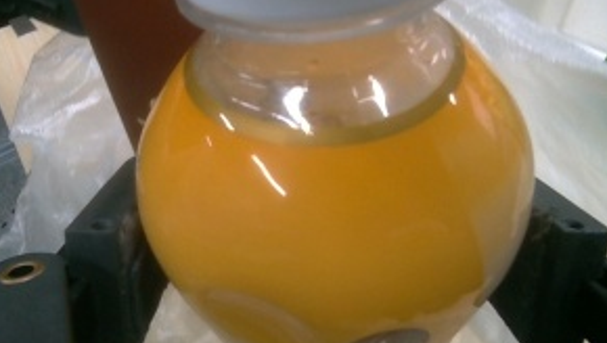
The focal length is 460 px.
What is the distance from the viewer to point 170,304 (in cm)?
23.4

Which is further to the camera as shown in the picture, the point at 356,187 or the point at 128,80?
the point at 128,80

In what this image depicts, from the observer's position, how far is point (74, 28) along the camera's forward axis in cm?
22.0

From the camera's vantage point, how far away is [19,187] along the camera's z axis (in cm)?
116.9

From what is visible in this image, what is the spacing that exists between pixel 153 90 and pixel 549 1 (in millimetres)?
375

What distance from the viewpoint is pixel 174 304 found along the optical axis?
9.19 inches

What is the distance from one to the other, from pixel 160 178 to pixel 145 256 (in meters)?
0.019

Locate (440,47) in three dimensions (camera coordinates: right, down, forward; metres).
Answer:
(0.019, -0.017, 0.063)

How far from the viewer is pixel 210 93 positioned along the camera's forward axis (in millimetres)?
63

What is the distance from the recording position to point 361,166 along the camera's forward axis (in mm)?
57

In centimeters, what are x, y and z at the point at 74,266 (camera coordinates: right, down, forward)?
(-3.5, 1.4, 6.7)

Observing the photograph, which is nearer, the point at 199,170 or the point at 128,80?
the point at 199,170

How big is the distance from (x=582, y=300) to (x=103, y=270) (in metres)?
0.075

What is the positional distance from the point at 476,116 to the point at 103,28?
0.391 feet

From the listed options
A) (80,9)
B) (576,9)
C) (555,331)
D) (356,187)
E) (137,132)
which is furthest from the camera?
(576,9)

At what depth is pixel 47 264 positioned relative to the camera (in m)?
0.064

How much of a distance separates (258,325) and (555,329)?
5.0cm

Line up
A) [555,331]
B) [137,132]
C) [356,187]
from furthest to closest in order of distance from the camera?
[137,132]
[555,331]
[356,187]

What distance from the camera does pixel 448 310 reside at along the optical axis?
0.064 metres

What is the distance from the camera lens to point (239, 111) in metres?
0.060

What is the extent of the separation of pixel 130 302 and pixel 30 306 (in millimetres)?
16

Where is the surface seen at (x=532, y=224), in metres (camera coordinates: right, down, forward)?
(0.038, 0.009, 0.079)
